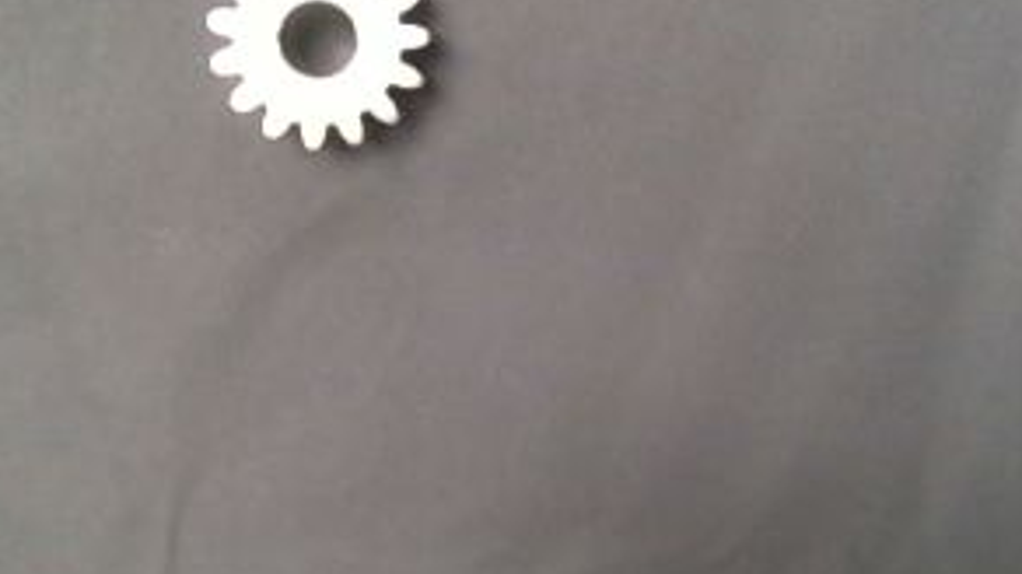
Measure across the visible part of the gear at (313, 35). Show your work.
Physical size ~ 3.7 cm
Opposite edges: (227, 43), (419, 27)
Size in pixels = sqrt((419 - 227)**2 + (43 - 27)**2) = 193 px
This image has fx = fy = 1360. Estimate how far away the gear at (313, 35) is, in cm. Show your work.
Depth = focal length * physical size / size in pixels = 1360 * 3.7 / 193 = 26.1 cm
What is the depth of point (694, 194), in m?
0.288
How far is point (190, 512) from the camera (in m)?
0.303
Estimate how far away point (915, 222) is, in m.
0.290
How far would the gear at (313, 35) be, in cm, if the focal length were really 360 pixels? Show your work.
Depth = focal length * physical size / size in pixels = 360 * 3.7 / 193 = 6.9 cm
